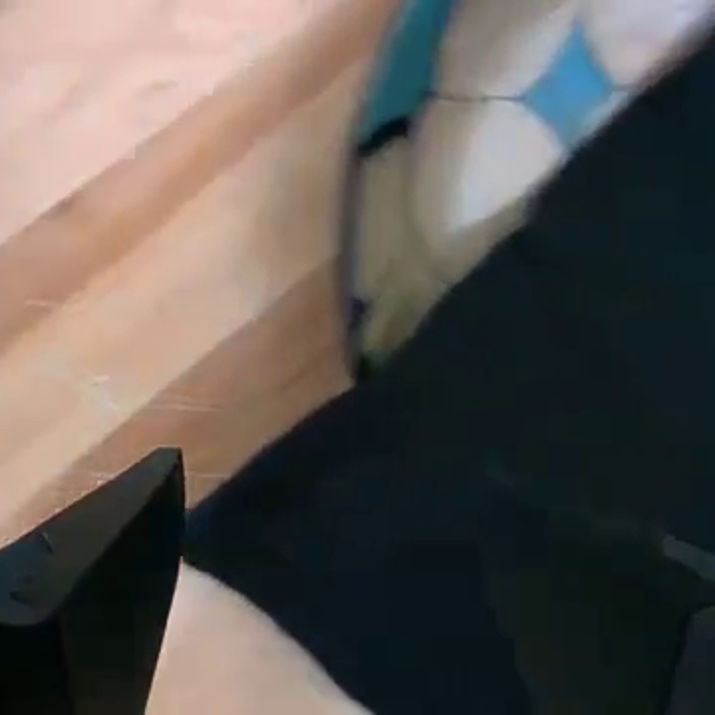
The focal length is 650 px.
Work out where to send the fingers, relative to themselves, to reach the patterned plate at pixel x=481, y=138.
=> 41 mm right, 54 mm up and 66 mm forward to reach the patterned plate at pixel x=481, y=138.
